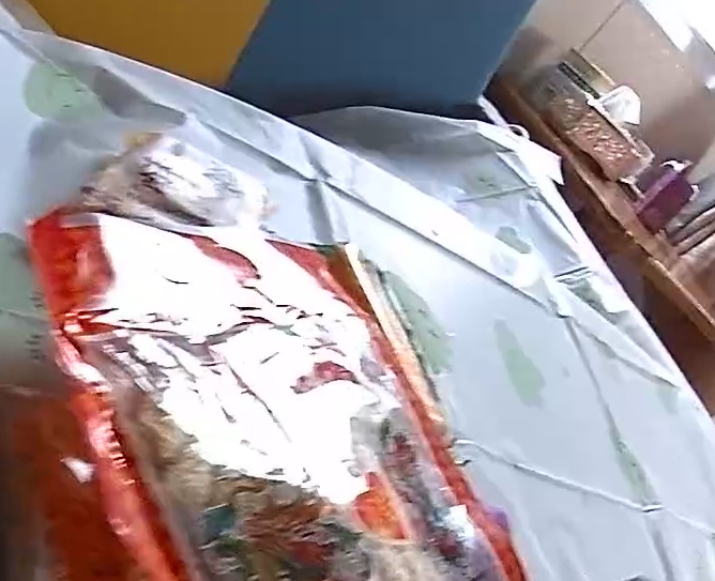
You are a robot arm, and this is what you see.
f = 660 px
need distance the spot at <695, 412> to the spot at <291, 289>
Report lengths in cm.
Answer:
About 63.6 centimetres.
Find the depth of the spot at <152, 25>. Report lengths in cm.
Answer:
About 81.8 centimetres.
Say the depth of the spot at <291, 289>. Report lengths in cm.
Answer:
About 22.3 centimetres.
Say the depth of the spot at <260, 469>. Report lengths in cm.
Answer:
About 15.3 centimetres.
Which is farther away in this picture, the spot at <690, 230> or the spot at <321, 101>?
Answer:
The spot at <690, 230>.
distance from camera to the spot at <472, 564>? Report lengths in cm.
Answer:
About 18.4 centimetres.
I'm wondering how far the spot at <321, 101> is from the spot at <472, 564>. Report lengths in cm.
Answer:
About 86.1 centimetres.
